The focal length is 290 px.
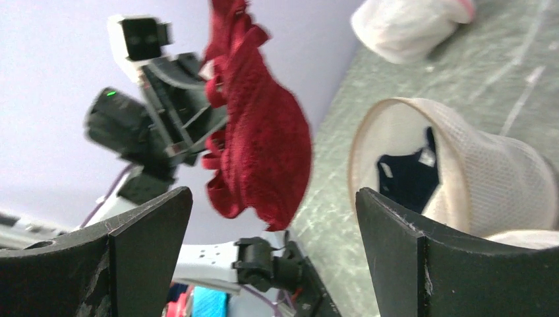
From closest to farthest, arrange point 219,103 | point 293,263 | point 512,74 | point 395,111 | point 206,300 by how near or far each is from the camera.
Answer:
point 219,103 < point 395,111 < point 512,74 < point 293,263 < point 206,300

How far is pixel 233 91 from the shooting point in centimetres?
18.6

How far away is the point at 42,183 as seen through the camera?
0.70 metres

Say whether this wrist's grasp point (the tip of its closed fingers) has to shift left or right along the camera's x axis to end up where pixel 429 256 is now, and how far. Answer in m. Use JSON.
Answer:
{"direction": "right", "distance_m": 0.044}

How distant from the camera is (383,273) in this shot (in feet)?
0.36

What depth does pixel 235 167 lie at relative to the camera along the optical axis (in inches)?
7.63

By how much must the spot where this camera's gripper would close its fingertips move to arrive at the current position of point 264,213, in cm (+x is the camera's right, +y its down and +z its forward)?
(-0.9, 2.1, 5.1)

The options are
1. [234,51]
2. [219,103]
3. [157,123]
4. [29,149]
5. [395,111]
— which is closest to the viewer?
[234,51]

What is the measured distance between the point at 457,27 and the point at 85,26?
759 millimetres

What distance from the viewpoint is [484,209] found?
0.829ft

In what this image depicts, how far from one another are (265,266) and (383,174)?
29.3 centimetres

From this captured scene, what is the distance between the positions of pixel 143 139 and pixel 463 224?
1.151ft

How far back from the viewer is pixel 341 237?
0.54 metres

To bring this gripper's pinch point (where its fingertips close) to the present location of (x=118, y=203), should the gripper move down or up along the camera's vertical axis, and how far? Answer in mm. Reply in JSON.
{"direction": "down", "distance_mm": 46}

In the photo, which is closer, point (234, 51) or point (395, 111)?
point (234, 51)

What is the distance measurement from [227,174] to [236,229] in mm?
708

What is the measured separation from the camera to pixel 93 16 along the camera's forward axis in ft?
2.10

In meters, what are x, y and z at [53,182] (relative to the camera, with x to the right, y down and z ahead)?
(-0.577, 0.063, 0.707)

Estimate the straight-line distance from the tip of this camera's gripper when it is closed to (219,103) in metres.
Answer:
0.13

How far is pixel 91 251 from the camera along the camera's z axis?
0.07 meters

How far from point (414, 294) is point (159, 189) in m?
0.36

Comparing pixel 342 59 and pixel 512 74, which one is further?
pixel 342 59

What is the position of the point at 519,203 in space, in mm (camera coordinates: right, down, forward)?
(214, 42, 258)

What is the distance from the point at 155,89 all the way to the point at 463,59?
0.44m

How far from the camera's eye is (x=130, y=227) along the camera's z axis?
9.1cm

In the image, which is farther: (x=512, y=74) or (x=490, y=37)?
(x=490, y=37)

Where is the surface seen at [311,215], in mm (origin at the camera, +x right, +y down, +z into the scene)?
(63, 137, 671)
